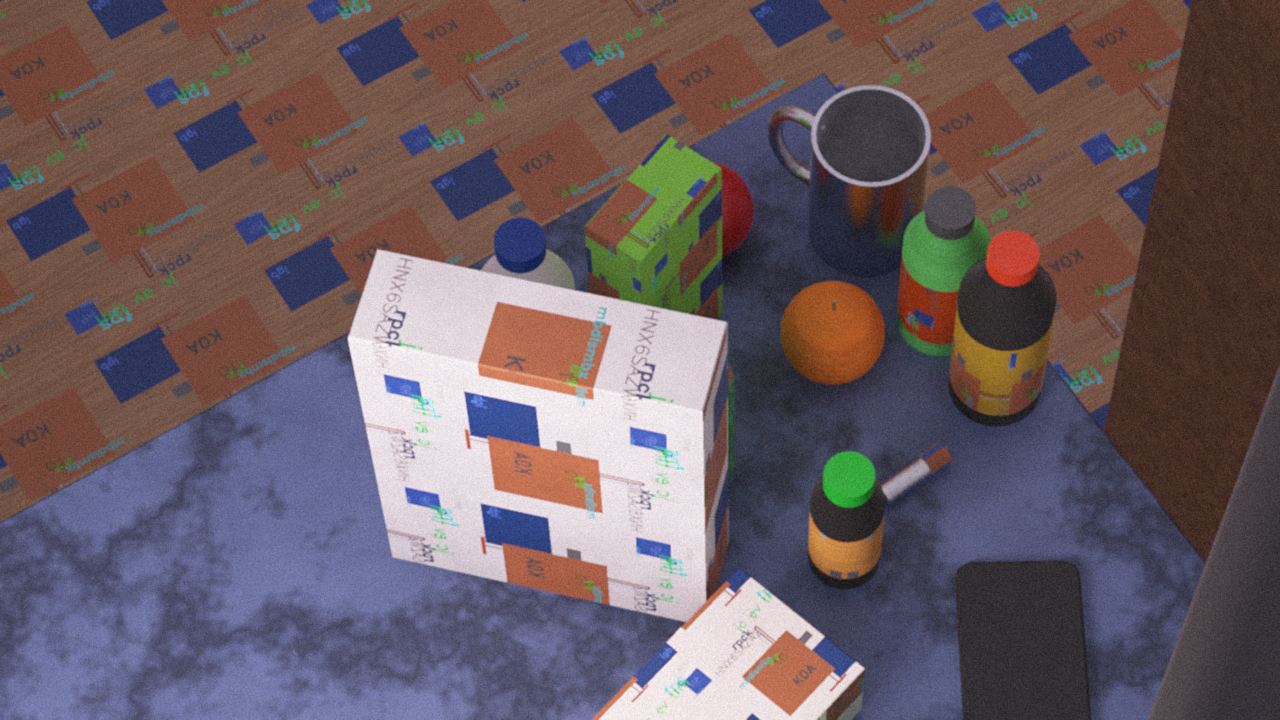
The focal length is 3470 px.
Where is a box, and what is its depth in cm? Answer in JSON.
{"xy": [546, 434], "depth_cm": 191.9}
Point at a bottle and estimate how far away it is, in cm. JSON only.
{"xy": [1002, 333], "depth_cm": 205.2}
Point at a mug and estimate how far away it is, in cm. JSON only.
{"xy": [863, 152], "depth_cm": 220.7}
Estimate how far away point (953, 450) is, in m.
2.147
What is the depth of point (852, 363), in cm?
213.1
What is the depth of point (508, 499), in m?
2.006
